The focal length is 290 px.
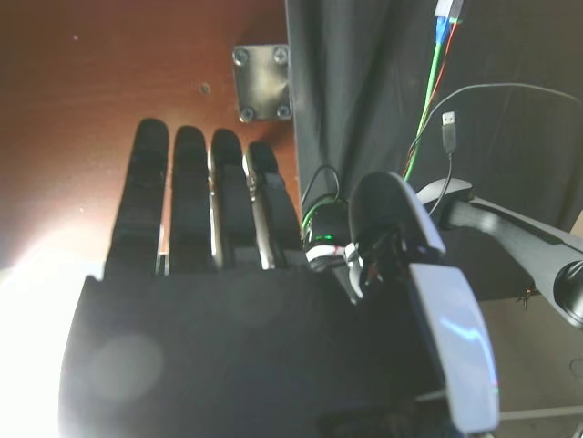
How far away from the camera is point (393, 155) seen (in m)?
0.730

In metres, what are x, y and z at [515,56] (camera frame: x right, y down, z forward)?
(0.496, -0.400, 0.612)

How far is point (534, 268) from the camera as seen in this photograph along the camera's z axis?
391 millimetres

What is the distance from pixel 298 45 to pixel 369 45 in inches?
5.62

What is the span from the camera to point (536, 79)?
647 mm

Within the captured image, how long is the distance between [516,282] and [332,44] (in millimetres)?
1045

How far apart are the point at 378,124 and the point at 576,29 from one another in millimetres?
478

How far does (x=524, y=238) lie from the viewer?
0.407 metres

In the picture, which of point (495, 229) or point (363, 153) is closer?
point (495, 229)

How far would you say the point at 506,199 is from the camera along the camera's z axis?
860mm

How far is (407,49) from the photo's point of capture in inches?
22.51

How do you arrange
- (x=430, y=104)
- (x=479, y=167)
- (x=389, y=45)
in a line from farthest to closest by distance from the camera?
1. (x=479, y=167)
2. (x=389, y=45)
3. (x=430, y=104)

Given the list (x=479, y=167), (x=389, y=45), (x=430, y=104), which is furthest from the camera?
(x=479, y=167)

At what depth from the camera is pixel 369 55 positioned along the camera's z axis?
570 millimetres

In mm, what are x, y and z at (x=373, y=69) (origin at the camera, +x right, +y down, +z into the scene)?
(166, -343, 591)

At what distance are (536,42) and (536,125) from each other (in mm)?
212

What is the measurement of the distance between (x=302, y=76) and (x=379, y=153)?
10.66 inches

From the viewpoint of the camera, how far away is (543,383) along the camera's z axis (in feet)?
4.628

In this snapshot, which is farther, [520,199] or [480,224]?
[520,199]

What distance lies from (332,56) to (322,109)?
4.10 inches

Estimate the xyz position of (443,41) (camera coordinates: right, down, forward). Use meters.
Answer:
(0.170, -0.219, 0.315)

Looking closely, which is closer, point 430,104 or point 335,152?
point 430,104

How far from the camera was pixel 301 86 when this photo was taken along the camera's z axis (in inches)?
23.23
